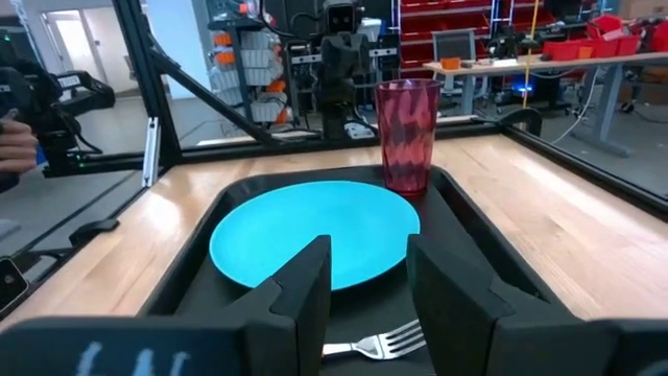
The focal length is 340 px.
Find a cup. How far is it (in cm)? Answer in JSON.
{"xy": [407, 97], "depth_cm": 39.6}
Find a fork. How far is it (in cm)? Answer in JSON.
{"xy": [386, 346], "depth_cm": 26.4}
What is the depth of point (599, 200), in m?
0.45
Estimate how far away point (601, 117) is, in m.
2.93
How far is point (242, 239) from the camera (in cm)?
40.6
